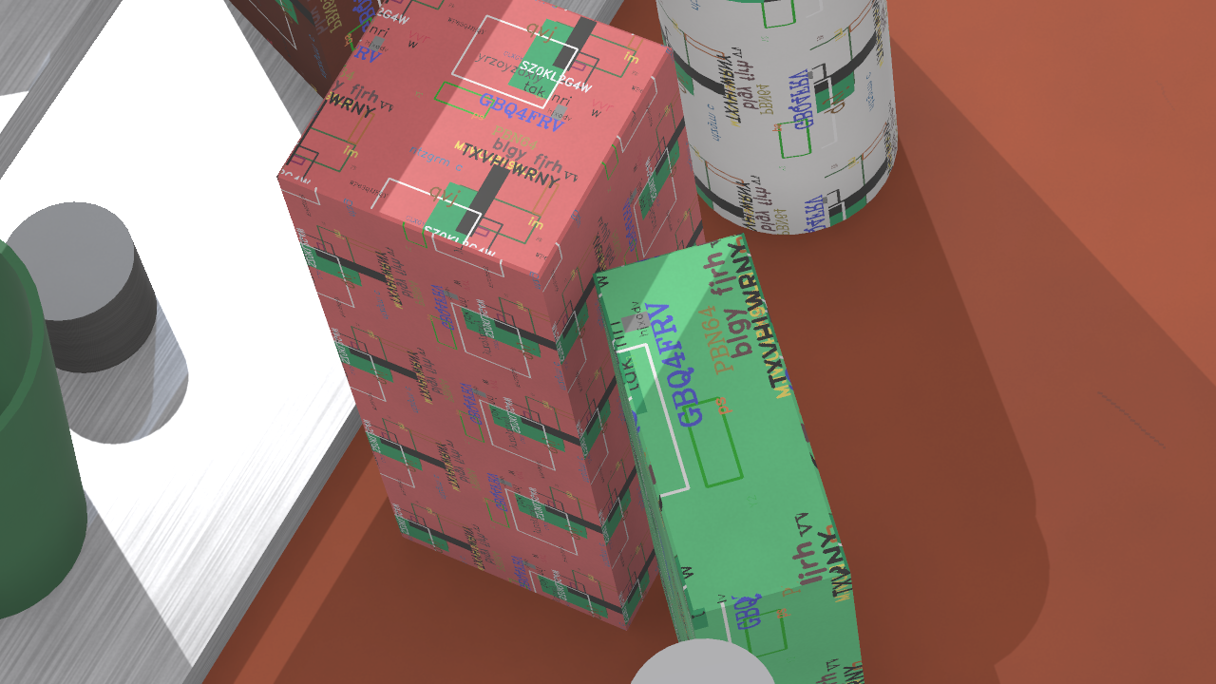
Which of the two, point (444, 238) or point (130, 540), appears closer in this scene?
point (444, 238)

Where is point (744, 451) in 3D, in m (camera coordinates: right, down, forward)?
(0.032, 0.026, 0.921)

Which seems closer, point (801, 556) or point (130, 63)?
point (801, 556)

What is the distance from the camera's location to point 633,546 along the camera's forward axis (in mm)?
1073

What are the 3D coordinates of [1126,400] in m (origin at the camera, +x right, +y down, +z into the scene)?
(0.147, 0.017, 1.115)

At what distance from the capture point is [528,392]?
3.235ft

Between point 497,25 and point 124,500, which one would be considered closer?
point 497,25

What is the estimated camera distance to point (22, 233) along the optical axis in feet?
3.712

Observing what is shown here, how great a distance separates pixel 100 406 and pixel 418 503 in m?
0.109

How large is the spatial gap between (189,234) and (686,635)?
0.809 ft

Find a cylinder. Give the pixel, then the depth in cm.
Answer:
(86, 284), 112.1 cm

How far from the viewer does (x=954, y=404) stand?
1121 millimetres

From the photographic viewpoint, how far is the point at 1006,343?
1128mm

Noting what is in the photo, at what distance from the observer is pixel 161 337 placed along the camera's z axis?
1.146 metres

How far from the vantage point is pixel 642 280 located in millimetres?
946

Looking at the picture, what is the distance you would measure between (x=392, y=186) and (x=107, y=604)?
0.217 meters

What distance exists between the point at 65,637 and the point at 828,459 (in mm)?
221

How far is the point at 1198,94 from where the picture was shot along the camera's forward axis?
1.162 meters
